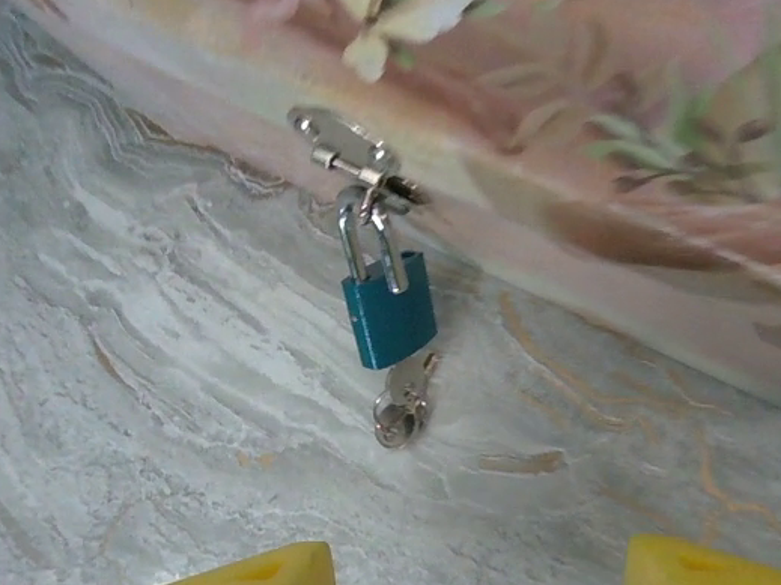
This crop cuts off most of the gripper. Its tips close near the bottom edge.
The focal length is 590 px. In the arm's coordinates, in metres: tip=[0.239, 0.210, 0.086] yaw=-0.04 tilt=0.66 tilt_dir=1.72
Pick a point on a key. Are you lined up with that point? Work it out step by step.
Key: at (401, 409)
Where the gripper would land, going straight down: (516, 522)
Error right in the picture ~ -0.033 m
Error up in the picture ~ 0.033 m
Picture right, in the arm's axes = (cos(yaw), sin(yaw)) = (cos(-0.04), sin(-0.04)) = (0.999, -0.040)
Picture up, in the arm's axes = (-sin(yaw), cos(yaw)) = (0.040, 0.999)
Move = error right * picture right + error up * picture up = -0.033 * (0.999, -0.040) + 0.033 * (0.040, 0.999) = (-0.032, 0.034) m
Goal = tip + move = (0.239, 0.210) + (-0.032, 0.034) = (0.207, 0.244) m
Length of the move = sqrt((-0.032)**2 + 0.034**2) = 0.047 m
Lined up (within 0.02 m)? 0.047 >= 0.02, so no
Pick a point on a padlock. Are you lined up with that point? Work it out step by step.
Padlock: at (388, 322)
Where the gripper would land, going straight down: (516, 522)
Error right in the picture ~ -0.029 m
Error up in the picture ~ 0.052 m
Picture right, in the arm's axes = (cos(yaw), sin(yaw)) = (cos(-0.04), sin(-0.04)) = (0.999, -0.040)
Picture up, in the arm's axes = (-sin(yaw), cos(yaw)) = (0.040, 0.999)
Move = error right * picture right + error up * picture up = -0.029 * (0.999, -0.040) + 0.052 * (0.040, 0.999) = (-0.027, 0.053) m
Goal = tip + move = (0.239, 0.210) + (-0.027, 0.053) = (0.212, 0.263) m
Length of the move = sqrt((-0.027)**2 + 0.053**2) = 0.059 m
Lined up (within 0.02 m)? 0.059 >= 0.02, so no
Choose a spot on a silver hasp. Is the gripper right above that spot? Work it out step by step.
Silver hasp: at (348, 139)
Where the gripper would land, going straight down: (516, 522)
Error right in the picture ~ -0.021 m
Error up in the picture ~ 0.073 m
Picture right, in the arm's axes = (cos(yaw), sin(yaw)) = (cos(-0.04), sin(-0.04)) = (0.999, -0.040)
Picture up, in the arm's axes = (-sin(yaw), cos(yaw)) = (0.040, 0.999)
Move = error right * picture right + error up * picture up = -0.021 * (0.999, -0.040) + 0.073 * (0.040, 0.999) = (-0.018, 0.074) m
Goal = tip + move = (0.239, 0.210) + (-0.018, 0.074) = (0.221, 0.284) m
Length of the move = sqrt((-0.018)**2 + 0.074**2) = 0.076 m
Lined up (within 0.02 m)? 0.076 >= 0.02, so no
